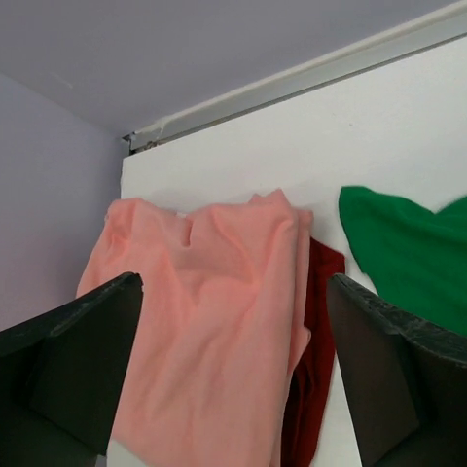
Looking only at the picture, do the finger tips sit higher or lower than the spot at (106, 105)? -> In the picture, the finger tips appear lower than the spot at (106, 105).
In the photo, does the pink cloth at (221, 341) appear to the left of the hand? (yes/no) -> Yes
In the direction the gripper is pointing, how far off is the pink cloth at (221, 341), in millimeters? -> Projected onto the approach axis, the distance from the fingertips to the pink cloth at (221, 341) comes to 48 millimeters.
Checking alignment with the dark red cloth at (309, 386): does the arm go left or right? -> Relative to my fingers, the dark red cloth at (309, 386) is on my right.
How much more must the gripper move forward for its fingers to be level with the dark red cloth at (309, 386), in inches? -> The remaining forward travel before the fingers are even with the dark red cloth at (309, 386) is 0.6 inches.
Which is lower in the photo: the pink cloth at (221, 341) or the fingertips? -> In the photo, the pink cloth at (221, 341) appears lower than the fingertips.
